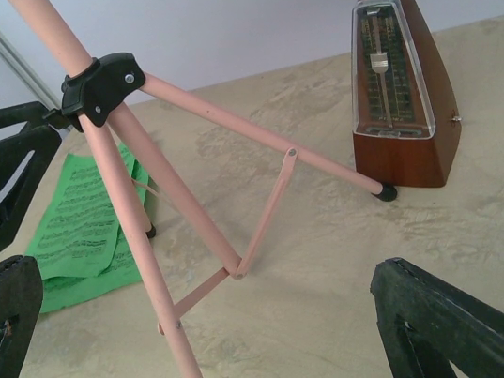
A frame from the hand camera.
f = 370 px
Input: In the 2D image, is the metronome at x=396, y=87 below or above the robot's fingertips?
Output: above
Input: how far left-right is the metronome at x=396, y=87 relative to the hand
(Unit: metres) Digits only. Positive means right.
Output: 0.178
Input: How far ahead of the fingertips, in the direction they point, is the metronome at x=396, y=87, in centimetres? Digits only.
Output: 26.7
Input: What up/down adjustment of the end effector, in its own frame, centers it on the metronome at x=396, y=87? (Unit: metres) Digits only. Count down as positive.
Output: 0.026
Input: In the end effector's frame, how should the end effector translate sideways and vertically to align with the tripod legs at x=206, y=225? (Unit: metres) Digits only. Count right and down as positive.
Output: -0.001, 0.125
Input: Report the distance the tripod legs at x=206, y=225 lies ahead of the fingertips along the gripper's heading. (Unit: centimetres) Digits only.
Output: 18.5
